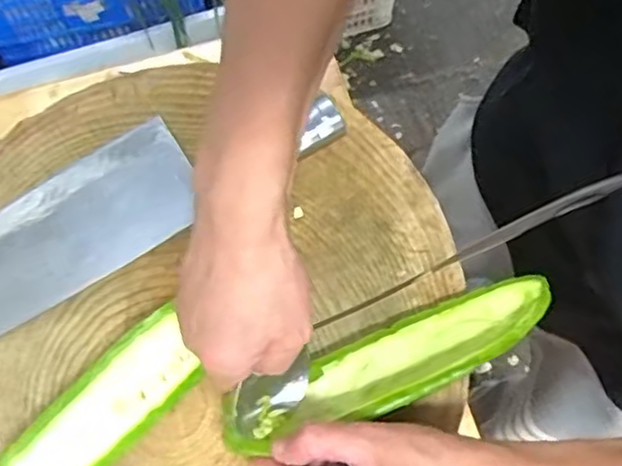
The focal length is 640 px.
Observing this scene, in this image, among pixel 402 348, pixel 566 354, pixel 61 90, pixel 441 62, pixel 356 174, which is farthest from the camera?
pixel 441 62

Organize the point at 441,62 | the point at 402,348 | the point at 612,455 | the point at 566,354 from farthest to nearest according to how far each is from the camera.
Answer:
1. the point at 441,62
2. the point at 566,354
3. the point at 402,348
4. the point at 612,455

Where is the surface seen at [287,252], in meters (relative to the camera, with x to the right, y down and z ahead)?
(-0.012, 0.010, 0.338)

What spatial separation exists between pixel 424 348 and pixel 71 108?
0.336 m

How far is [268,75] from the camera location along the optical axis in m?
0.297

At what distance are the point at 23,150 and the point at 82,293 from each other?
0.131 meters

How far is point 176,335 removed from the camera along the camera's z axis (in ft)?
1.433

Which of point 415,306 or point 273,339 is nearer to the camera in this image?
point 273,339

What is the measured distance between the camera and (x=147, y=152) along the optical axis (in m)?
0.491

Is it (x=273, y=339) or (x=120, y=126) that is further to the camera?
(x=120, y=126)

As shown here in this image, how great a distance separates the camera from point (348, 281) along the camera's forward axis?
0.478m

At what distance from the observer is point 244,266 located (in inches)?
13.19

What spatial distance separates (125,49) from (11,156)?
94.7 centimetres

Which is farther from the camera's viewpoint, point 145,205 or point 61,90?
point 61,90

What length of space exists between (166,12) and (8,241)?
3.214ft

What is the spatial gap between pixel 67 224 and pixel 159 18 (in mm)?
987

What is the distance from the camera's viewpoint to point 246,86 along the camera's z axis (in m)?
0.303

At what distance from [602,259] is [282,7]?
271mm

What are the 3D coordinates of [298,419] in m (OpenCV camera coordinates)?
(-0.009, 0.126, 0.428)

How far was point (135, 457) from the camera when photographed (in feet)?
1.421

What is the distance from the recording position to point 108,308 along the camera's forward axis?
471 millimetres

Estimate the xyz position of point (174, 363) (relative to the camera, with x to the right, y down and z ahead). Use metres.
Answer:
(-0.093, 0.089, 0.433)

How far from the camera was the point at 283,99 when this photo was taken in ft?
0.990
